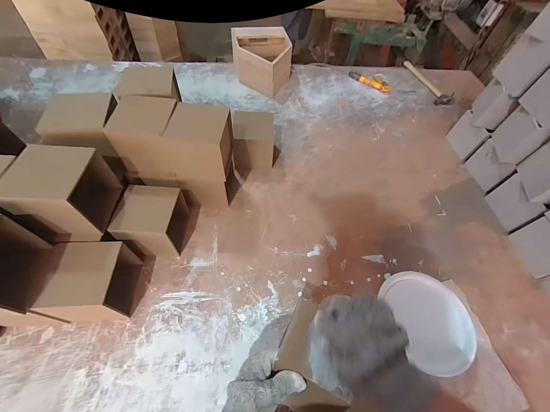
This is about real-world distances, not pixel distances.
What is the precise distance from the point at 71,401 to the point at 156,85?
0.607 meters

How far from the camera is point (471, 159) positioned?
2.454 feet

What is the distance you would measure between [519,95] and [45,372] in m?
1.181

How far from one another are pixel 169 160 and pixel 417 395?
1.766 feet

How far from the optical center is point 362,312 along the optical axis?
0.307 metres

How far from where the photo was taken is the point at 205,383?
0.420 metres

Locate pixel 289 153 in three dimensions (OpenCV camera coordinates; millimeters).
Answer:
(45, -164, 751)

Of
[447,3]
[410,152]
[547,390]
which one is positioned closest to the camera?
[547,390]

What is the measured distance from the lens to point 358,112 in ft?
2.927

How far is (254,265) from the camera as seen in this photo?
0.547 meters

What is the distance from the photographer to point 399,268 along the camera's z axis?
56.4 centimetres

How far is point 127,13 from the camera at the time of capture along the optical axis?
4.572 feet

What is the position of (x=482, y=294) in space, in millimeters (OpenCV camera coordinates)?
(459, 197, 537)

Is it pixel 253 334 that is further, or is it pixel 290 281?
pixel 290 281

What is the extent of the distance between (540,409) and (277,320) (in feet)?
1.587

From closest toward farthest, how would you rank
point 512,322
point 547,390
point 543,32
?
point 547,390 → point 512,322 → point 543,32

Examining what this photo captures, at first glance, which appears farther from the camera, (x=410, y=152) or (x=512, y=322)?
(x=410, y=152)

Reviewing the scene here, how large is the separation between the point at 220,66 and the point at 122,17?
2.968 ft

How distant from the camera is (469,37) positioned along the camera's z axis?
6.509ft

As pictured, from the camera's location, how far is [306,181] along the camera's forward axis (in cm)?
68.9

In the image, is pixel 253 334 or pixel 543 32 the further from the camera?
pixel 543 32

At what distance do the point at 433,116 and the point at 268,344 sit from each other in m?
0.985

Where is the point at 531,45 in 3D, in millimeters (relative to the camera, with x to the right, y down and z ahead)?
(626, -392, 590)
